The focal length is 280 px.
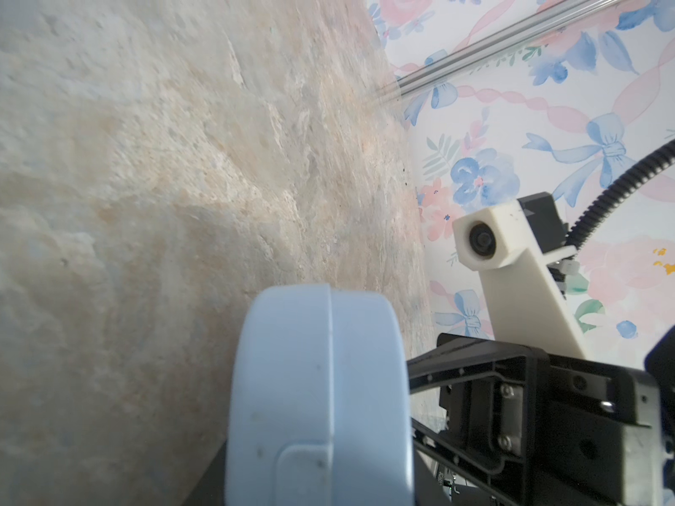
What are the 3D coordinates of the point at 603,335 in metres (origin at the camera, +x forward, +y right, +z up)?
(0.587, 0.518, -0.152)

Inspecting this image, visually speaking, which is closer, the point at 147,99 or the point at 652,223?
the point at 147,99

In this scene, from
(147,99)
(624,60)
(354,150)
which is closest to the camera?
(147,99)

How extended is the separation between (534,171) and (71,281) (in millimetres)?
799

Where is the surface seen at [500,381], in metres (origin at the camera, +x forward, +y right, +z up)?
(0.141, 0.078, -0.058)

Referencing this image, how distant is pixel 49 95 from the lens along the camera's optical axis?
0.242 feet

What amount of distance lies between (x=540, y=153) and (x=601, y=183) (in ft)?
0.403

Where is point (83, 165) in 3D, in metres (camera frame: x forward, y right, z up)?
(0.078, -0.074, 0.024)

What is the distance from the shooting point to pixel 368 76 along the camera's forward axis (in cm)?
42.9

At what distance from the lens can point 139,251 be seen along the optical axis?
0.089 meters

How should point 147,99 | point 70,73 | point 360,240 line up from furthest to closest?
point 360,240 → point 147,99 → point 70,73

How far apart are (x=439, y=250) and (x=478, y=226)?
59.0 cm

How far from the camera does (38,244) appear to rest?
6.6cm

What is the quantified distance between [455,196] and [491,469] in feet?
2.218

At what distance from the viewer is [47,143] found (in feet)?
0.234

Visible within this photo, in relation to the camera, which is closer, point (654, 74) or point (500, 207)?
point (500, 207)

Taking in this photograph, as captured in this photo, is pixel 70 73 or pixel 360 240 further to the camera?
pixel 360 240

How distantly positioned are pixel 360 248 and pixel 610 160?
643mm

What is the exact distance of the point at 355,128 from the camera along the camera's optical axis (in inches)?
12.86

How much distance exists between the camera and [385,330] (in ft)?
0.225

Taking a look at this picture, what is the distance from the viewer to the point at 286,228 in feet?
0.554

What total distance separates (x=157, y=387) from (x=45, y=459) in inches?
1.13

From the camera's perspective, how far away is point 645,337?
0.563m
